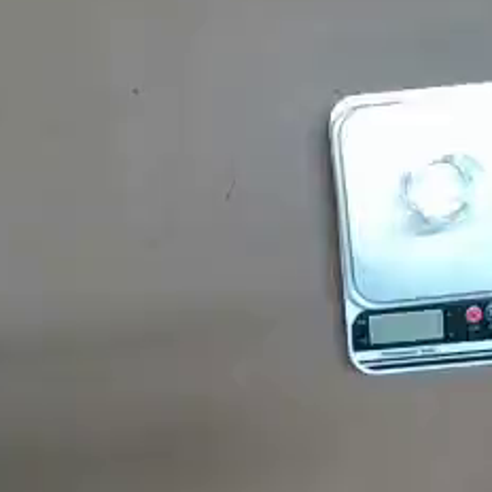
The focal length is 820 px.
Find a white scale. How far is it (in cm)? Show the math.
Position in the image: (433, 164)
Edges: (430, 90), (453, 364)
Size in pixels = √((453 − 430)² + (364 − 90)²) = 275 px
True size ≈ 20.0 cm
Depth = focal length × true size ÷ size in pixels = 820 × 20.0 ÷ 275 = 59.6 cm
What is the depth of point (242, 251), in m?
0.618
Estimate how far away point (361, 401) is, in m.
0.637
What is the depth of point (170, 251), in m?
0.618
